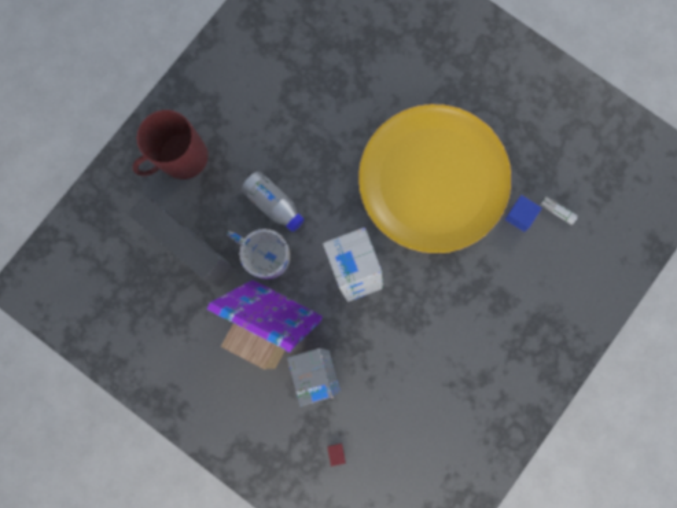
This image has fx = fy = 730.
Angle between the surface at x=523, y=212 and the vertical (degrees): 89 deg
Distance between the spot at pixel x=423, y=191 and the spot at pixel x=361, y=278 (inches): 12.4 inches
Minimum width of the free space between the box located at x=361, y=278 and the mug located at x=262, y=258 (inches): 2.9 inches
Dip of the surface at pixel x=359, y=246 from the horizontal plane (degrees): 0 deg
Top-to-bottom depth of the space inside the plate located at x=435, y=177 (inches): 0.8 inches
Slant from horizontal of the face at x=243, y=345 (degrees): 0 deg
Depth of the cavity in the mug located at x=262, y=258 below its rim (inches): 2.4 inches
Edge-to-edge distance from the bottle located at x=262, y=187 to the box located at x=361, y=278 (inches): 3.5 inches
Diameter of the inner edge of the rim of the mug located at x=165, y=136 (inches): 3.4 inches
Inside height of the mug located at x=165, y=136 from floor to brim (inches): 4.3 inches
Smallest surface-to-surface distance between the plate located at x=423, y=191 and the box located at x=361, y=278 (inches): 1.6 inches
